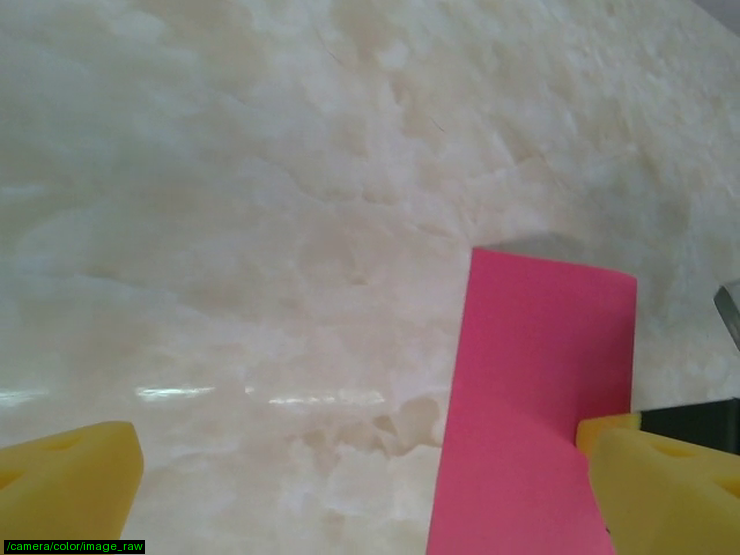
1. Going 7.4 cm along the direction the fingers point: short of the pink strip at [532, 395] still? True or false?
true
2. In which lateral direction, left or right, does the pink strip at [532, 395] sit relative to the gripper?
Confirmed: right.
